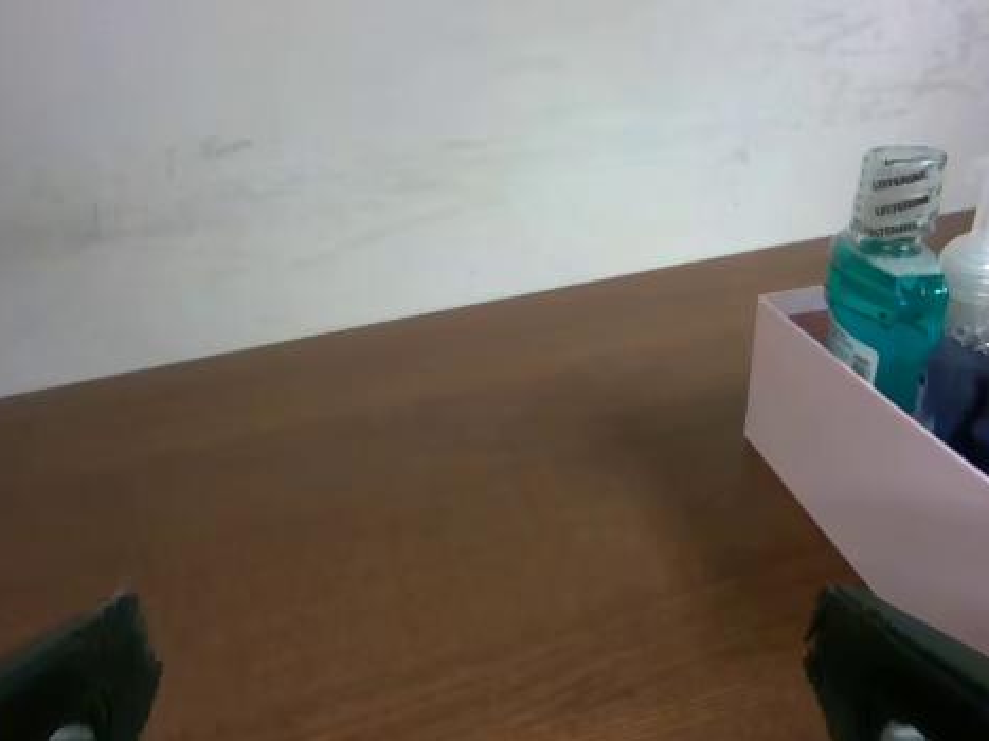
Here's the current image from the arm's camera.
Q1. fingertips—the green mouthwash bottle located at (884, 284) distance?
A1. Around 269 mm to the green mouthwash bottle located at (884, 284).

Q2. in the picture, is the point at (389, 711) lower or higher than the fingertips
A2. In the picture, the point at (389, 711) appears lower than the fingertips.

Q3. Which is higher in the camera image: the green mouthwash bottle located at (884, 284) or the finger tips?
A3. The green mouthwash bottle located at (884, 284) is higher in the camera image.

